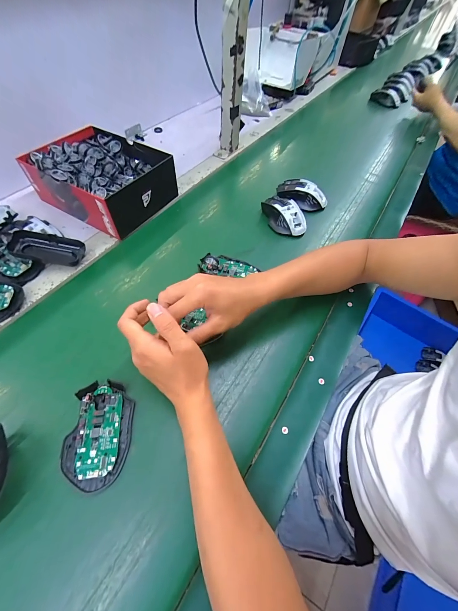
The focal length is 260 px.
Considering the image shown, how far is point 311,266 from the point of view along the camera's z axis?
372mm

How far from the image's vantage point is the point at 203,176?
2.090 feet

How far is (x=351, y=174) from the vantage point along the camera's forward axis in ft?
5.209

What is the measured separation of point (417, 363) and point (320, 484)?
848mm

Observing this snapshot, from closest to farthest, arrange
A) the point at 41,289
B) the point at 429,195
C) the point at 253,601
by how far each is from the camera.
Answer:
the point at 253,601, the point at 41,289, the point at 429,195

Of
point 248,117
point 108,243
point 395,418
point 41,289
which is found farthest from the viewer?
point 248,117

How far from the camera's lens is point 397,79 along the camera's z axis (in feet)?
3.431

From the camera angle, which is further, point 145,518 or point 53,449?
point 53,449

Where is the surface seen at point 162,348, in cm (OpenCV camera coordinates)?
(-7.0, 4.5, 27.0)

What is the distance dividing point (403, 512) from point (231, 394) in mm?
238

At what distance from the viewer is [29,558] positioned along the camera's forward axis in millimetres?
251

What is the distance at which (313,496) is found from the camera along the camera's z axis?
41.1 cm

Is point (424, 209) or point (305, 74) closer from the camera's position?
point (305, 74)

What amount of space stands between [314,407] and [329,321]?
14.1 cm

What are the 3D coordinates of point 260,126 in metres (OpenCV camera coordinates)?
(0.099, -0.565, 0.809)

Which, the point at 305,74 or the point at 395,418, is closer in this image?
the point at 395,418

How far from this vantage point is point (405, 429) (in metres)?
0.340

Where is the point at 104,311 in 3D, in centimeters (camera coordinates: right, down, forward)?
(-20.1, 1.0, 41.5)

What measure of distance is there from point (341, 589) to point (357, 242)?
1018 mm

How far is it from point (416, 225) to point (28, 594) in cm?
134.0

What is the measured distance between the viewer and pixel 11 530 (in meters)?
0.261

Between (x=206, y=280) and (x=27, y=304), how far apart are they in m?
0.317

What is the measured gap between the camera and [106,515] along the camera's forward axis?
0.269 meters
